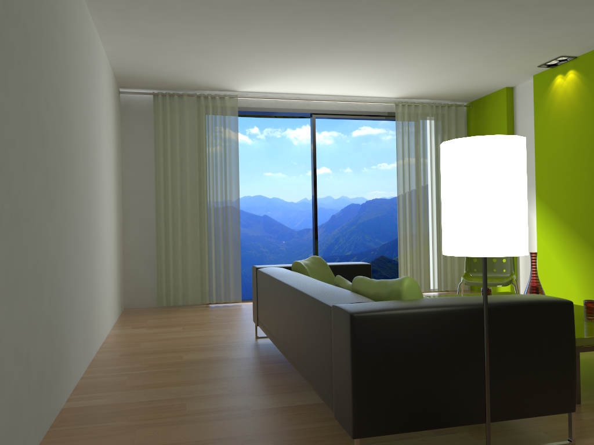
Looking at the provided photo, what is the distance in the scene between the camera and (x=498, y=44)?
15.9 feet

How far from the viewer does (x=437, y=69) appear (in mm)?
5625

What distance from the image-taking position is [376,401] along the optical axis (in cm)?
197

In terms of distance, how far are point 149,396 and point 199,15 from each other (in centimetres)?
286

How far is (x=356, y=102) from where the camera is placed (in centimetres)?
675

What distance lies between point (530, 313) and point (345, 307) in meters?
0.78

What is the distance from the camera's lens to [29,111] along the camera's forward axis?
2.25 m

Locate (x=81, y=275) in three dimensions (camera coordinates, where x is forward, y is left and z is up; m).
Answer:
(3.42, 1.43, -0.35)

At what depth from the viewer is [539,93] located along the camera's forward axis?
229 inches

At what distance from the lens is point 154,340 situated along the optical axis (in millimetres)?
4387

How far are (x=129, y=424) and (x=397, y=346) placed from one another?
1420 millimetres

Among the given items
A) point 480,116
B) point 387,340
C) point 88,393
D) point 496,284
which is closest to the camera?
point 387,340

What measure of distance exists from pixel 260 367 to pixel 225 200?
318 cm

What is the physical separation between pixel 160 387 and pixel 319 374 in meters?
1.19

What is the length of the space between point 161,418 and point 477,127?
19.3 feet

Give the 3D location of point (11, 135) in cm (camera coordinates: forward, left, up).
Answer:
(199, 111, 34)

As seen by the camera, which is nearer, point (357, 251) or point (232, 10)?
point (232, 10)

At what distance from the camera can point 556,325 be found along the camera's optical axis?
216cm

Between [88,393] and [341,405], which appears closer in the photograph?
[341,405]

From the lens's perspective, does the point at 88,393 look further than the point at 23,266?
Yes

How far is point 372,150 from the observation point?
42.5 ft

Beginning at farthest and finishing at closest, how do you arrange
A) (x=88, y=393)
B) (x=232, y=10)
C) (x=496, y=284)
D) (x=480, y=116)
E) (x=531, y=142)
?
(x=480, y=116) → (x=531, y=142) → (x=496, y=284) → (x=232, y=10) → (x=88, y=393)

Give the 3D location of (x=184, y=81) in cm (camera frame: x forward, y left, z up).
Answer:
(588, 128, 161)
